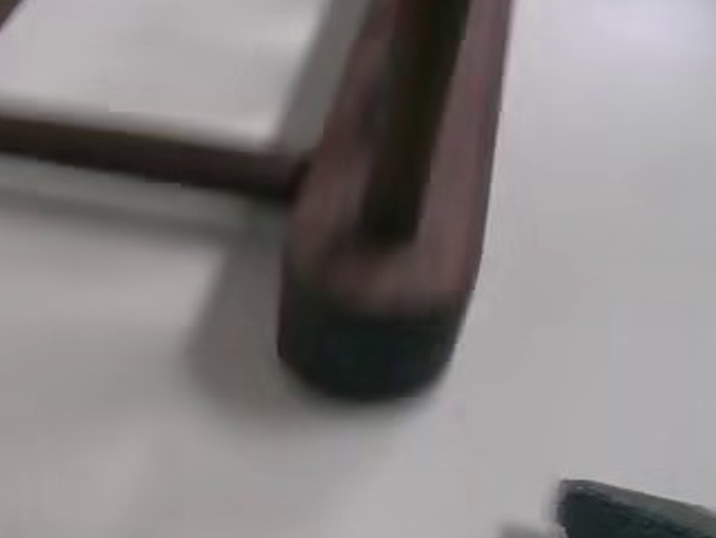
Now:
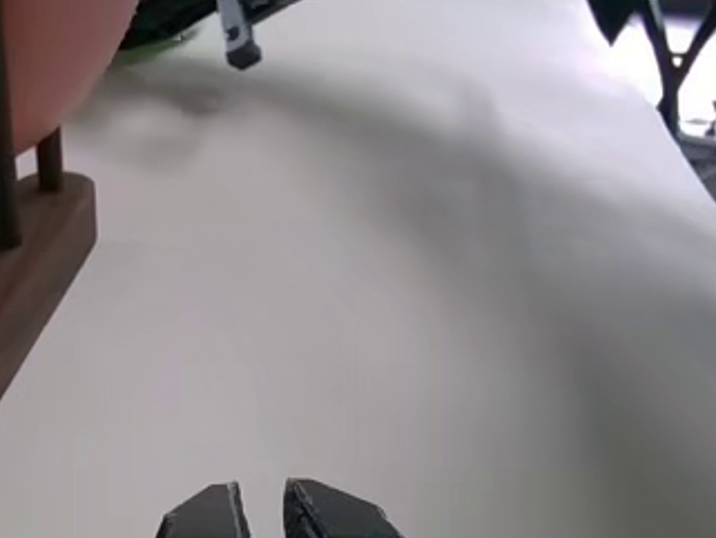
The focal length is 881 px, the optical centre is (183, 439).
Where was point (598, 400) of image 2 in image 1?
out of view
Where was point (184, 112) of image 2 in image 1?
out of view
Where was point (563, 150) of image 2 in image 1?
out of view
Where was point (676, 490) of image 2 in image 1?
out of view
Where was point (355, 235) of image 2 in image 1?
out of view
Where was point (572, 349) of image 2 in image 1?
out of view
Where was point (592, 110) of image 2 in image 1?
out of view
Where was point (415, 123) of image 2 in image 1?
out of view
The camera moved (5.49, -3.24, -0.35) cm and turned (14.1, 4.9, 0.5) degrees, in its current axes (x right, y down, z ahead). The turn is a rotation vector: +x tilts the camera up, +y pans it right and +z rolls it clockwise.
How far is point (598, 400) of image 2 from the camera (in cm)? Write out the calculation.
Same point in image 1: out of view, so can't triangulate
Estimated depth ≈ 23.4 cm
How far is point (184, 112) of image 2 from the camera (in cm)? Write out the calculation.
Same point in image 1: out of view, so can't triangulate
Estimated depth ≈ 39.1 cm
